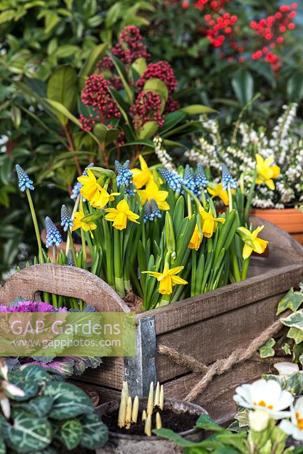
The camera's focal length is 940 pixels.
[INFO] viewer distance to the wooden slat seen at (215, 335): 1425 millimeters.
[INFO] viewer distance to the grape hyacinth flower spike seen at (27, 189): 1383 millimeters.
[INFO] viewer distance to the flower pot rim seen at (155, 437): 1148 millimeters.
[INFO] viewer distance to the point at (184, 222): 1359 millimeters.
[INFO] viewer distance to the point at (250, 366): 1509 millimeters.
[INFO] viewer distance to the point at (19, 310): 1323 millimeters.
